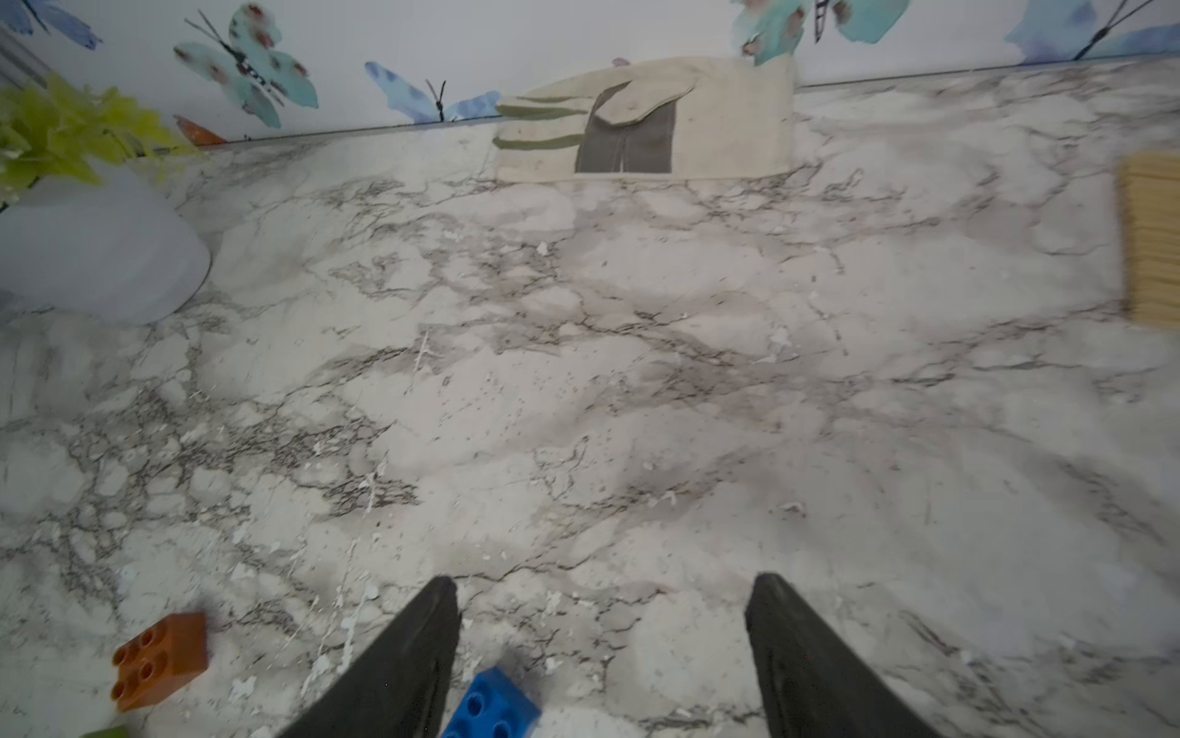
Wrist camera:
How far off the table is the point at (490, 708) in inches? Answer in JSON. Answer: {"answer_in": 0.8}
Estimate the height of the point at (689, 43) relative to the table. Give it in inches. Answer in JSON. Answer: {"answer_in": 0.9}
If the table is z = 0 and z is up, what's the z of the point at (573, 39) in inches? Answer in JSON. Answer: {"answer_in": 1.4}
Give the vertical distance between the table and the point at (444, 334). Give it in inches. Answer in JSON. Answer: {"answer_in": 0.0}
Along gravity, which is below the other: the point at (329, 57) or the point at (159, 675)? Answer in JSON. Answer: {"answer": "point at (159, 675)"}
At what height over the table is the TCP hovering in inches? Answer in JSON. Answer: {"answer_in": 5.0}
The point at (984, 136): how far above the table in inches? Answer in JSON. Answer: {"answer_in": 0.0}
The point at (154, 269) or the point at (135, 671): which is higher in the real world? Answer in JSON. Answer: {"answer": "point at (154, 269)"}
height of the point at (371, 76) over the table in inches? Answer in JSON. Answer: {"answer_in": 1.2}
